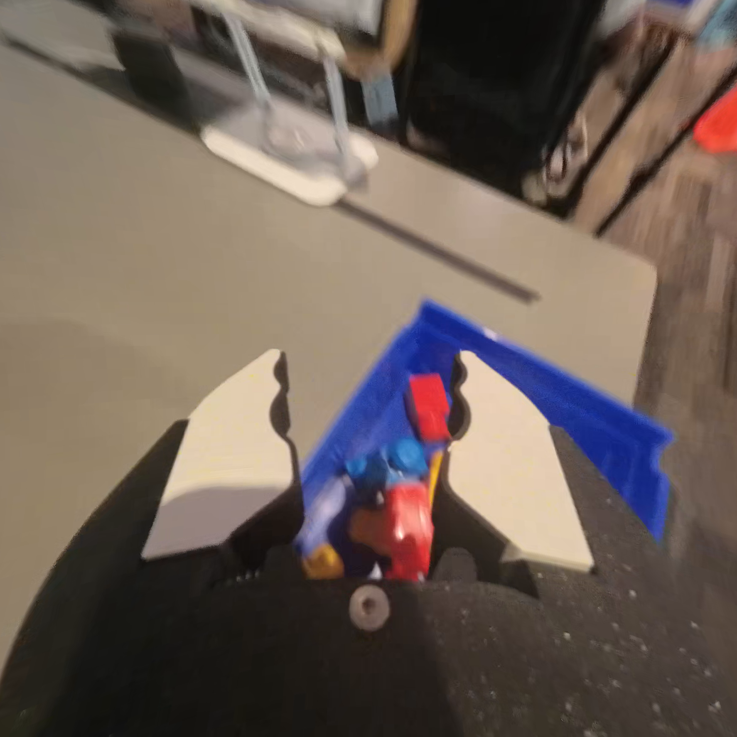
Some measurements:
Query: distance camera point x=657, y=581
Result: roughly 5.5 cm
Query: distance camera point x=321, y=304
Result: roughly 39.5 cm
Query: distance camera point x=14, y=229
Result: roughly 40.3 cm
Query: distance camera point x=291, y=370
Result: roughly 35.2 cm
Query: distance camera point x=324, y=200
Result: roughly 47.3 cm
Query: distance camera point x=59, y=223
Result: roughly 41.4 cm
